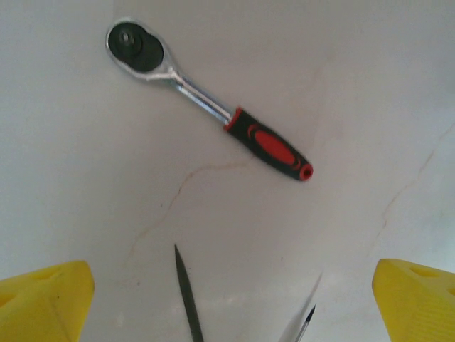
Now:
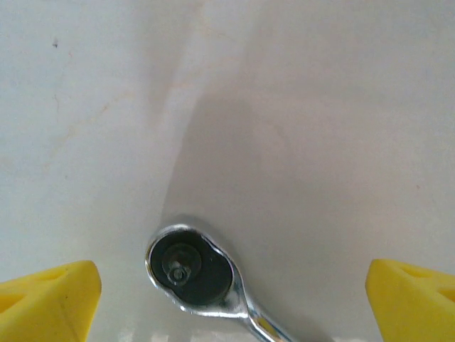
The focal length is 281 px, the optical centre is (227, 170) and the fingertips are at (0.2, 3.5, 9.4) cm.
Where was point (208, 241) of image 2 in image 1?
[144, 28]
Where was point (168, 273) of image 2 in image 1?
[121, 48]
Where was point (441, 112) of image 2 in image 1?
out of view
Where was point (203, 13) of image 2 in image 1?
out of view
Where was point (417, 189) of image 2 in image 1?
out of view
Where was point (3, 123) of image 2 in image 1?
out of view
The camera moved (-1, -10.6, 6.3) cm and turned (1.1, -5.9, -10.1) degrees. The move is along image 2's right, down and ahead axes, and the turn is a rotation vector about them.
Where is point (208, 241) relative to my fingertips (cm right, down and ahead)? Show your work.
Match in image 1: (144, 28)
Lens distortion: small
With the camera's turn undone = (144, 28) rotated by (-1.1, 5.9, 10.1) degrees = (200, 28)
Parallax in y = 28 - 241 = -213 px
Pixels from centre = 28 - 170 = -142 px
Depth = (focal length * move down - pixels from centre * move ahead) / parallax = (281 * (-10.6) - (-142) * 6.3) / (-213) = (-2978.6 - (-894.6)) / (-213) = -2084 / (-213) = 9.8 cm
Right of the camera = (x - centre x) * depth / focal length = (208 - 227) * 9.8 / 281 = -0.7 cm
Down from the camera = (y - centre y) * depth / focal length = (241 - 170) * 9.8 / 281 = 2.5 cm
From the fingertips = (right, down, depth) - fingertips = (-0.7, 2.5, 9.8) - (0.2, 3.5, 9.4) = (-0.9, -1.0, 0.4) cm
Between the fingers? maybe
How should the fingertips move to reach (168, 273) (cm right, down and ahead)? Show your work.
Match in image 1: (121, 48)
Lens distortion: small
With the camera's turn undone = (121, 48) rotated by (-1.1, 5.9, 10.1) degrees = (175, 44)
Parallax in y = 44 - 273 = -229 px
Pixels from centre = 44 - 170 = -126 px
Depth = (focal length * move down - pixels from centre * move ahead) / parallax = (281 * (-10.6) - (-126) * 6.3) / (-229) = (-2978.6 - (-793.8)) / (-229) = -2184.8 / (-229) = 9.5 cm
Right of the camera = (x - centre x) * depth / focal length = (168 - 227) * 9.5 / 281 = -2.0 cm
Down from the camera = (y - centre y) * depth / focal length = (273 - 170) * 9.5 / 281 = 3.5 cm
From the fingertips = (right, down, depth) - fingertips = (-2.0, 3.5, 9.5) - (0.2, 3.5, 9.4) = (-2.2, 0.0, 0.1) cm
Between the fingers? maybe
